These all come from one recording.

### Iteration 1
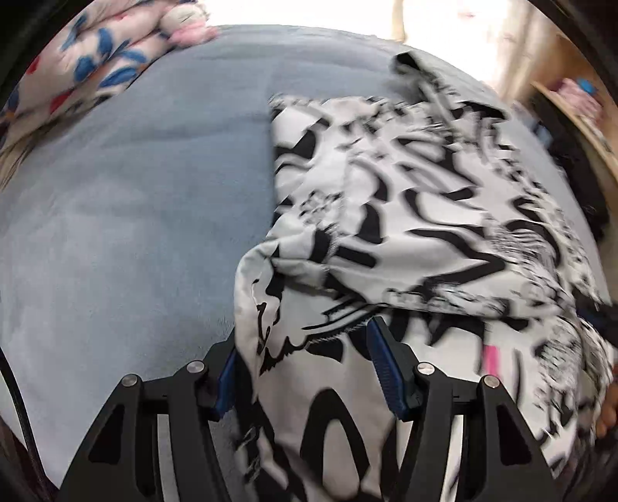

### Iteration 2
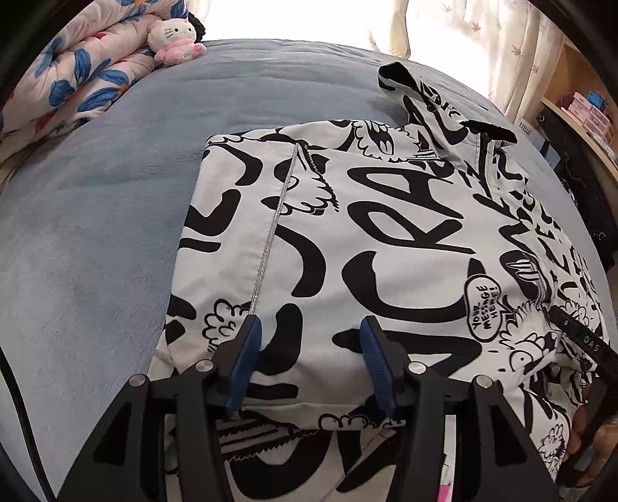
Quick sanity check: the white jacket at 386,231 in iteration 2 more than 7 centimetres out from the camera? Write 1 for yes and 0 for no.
1

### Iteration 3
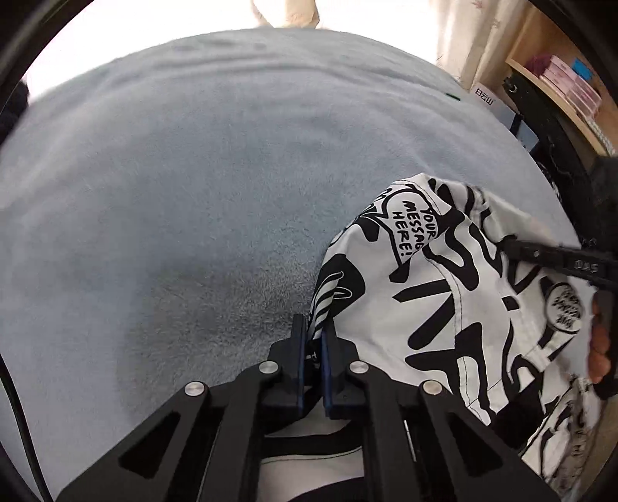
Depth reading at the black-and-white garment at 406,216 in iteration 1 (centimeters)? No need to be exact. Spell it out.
Eighteen centimetres
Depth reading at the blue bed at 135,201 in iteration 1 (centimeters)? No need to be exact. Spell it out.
Seventeen centimetres
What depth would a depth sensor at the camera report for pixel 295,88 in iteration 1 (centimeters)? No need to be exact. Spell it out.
Thirty-one centimetres
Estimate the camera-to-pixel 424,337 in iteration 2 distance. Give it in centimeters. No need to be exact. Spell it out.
Twelve centimetres
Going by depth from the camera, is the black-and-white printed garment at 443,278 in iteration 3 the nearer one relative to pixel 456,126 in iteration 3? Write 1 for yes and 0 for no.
1
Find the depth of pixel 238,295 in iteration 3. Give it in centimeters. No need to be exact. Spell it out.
Fourteen centimetres
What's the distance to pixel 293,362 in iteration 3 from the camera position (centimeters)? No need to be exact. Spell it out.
Eight centimetres
